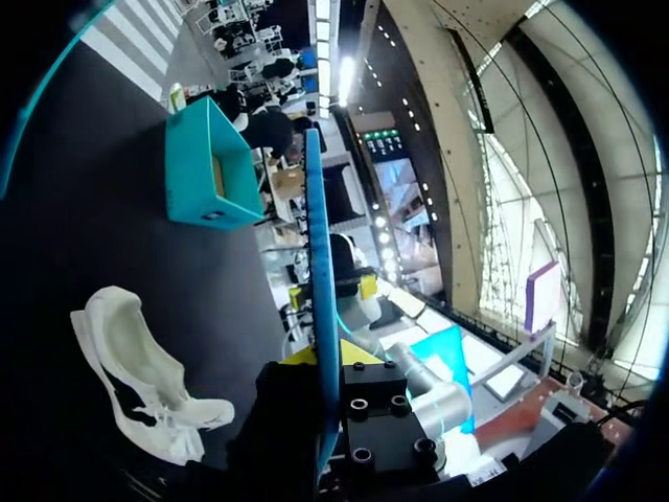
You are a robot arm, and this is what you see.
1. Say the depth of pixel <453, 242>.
Maybe 5.25 m.
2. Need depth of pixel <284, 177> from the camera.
2.05 m or so.
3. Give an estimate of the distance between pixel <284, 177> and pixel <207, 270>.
The distance is about 1.73 m.
